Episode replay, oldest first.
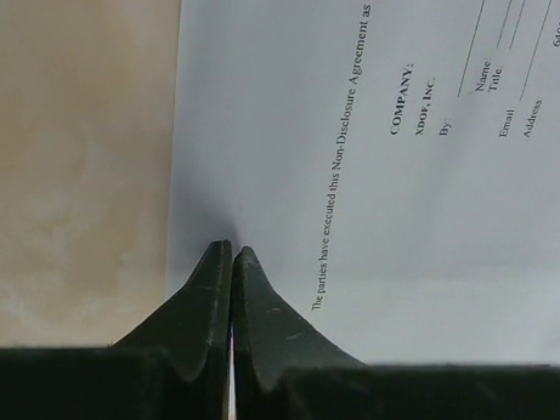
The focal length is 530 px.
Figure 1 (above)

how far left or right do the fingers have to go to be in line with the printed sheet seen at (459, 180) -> Right 73mm.
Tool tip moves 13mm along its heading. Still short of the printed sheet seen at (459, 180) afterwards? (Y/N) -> Y.
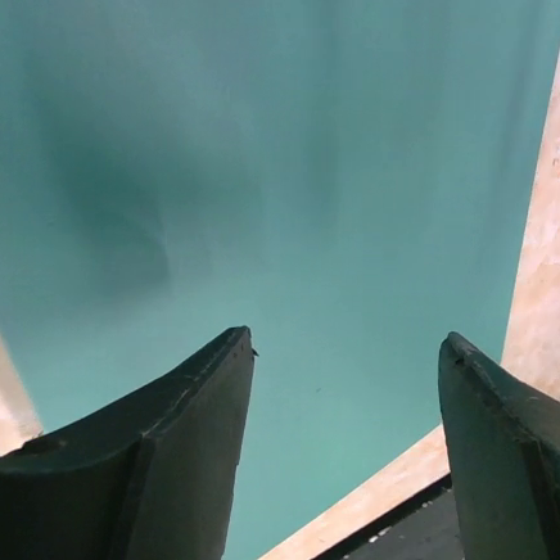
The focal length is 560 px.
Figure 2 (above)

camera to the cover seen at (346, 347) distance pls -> 253mm.
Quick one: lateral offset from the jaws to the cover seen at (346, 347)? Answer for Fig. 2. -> Right 2mm.
